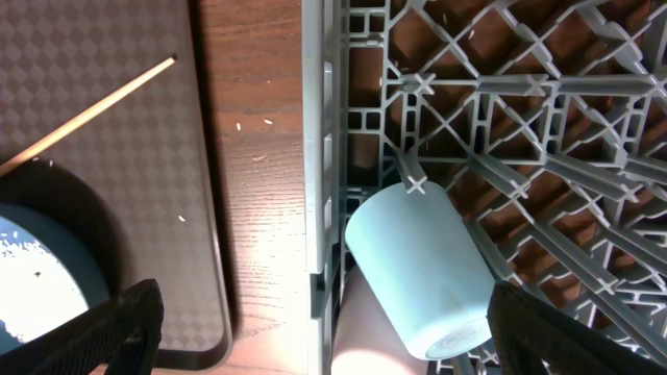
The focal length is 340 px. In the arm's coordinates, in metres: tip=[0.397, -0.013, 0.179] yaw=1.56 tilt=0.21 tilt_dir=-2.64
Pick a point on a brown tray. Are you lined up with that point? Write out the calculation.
Brown tray: at (119, 181)
Spot straight below the gripper: (354, 173)
Gap right in the picture ≈ -0.213 m
Gap up in the picture ≈ -0.016 m
Picture right, in the arm's axes = (cos(yaw), sin(yaw)) = (cos(1.56), sin(1.56)) = (0.011, 1.000)
Picture up, in the arm's axes = (-sin(yaw), cos(yaw)) = (-1.000, 0.011)
Move = gap right × picture right + gap up × picture up = -0.213 × (0.011, 1.000) + (-0.016) × (-1.000, 0.011) = (0.014, -0.213) m
Goal = tip + move = (0.397, -0.013) + (0.014, -0.213) = (0.411, -0.226) m
Length of the move = √(0.014² + (-0.213)²) = 0.213 m
Lined up (within 0.02 m)? 0.213 ≥ 0.02, so no
